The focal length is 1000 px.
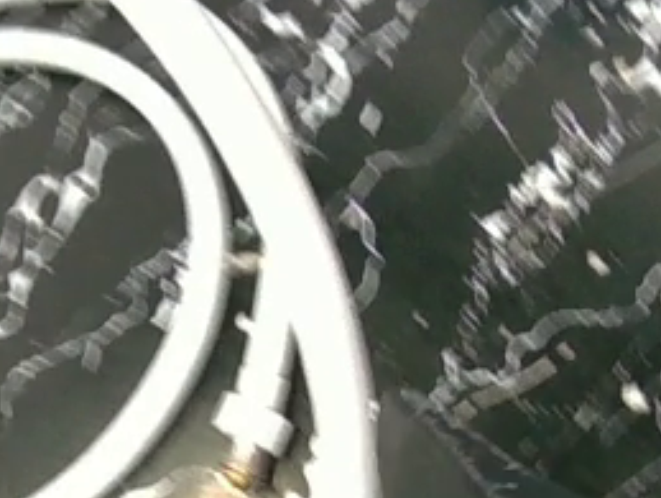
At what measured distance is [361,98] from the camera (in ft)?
1.320

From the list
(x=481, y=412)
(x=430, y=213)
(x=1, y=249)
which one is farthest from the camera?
(x=1, y=249)

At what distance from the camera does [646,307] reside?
1.153ft

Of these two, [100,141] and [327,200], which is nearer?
[327,200]

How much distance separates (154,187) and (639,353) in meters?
0.193

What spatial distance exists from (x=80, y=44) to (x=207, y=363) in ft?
0.520

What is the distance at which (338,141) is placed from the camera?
0.397 meters

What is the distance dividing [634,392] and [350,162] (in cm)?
13.2

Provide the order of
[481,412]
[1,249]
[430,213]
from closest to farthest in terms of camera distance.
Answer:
1. [481,412]
2. [430,213]
3. [1,249]

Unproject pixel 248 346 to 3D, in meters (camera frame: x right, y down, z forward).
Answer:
(-0.031, 0.036, 0.371)

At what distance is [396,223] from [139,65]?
0.449 feet

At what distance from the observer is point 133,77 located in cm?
41.8

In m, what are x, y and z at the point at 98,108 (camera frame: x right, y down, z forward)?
(-0.100, -0.061, 0.425)

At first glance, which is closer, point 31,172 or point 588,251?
point 588,251

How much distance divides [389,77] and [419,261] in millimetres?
79

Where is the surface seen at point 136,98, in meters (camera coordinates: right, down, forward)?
(-0.081, -0.063, 0.413)

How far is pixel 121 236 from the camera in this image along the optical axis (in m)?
0.399

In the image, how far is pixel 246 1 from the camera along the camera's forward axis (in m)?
0.431

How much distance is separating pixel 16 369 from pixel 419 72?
0.648ft

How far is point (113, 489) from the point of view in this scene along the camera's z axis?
358mm

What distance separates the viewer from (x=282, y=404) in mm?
351

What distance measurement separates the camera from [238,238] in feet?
1.276
